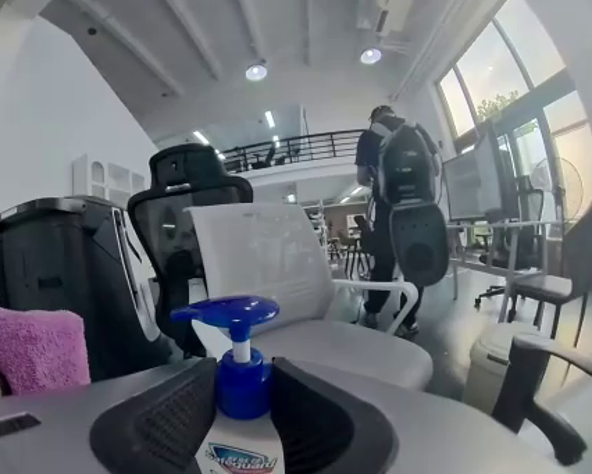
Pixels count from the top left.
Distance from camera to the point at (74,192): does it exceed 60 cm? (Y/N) Y
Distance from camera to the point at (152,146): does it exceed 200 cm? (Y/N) Y
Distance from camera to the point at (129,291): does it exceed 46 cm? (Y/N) Y
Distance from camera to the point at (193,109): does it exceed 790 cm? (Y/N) N
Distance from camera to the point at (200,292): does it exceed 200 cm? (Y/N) N
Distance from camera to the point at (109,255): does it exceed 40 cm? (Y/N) Y
